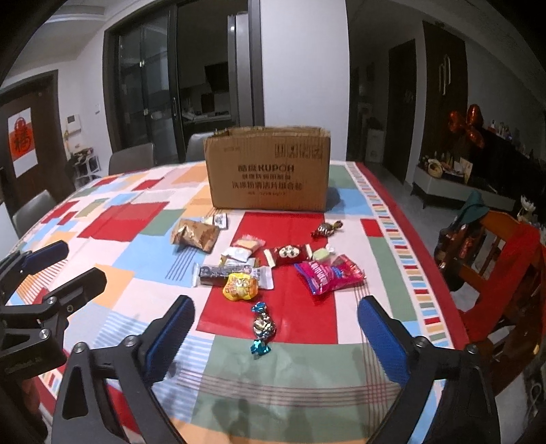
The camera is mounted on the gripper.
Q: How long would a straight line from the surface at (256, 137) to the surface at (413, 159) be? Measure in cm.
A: 266.8
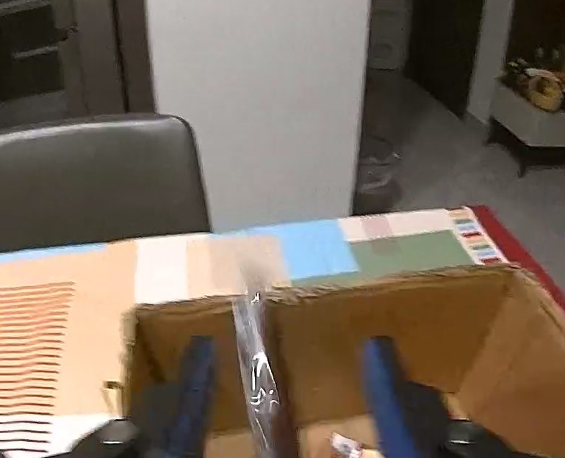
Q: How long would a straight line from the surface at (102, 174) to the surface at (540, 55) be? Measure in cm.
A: 235.7
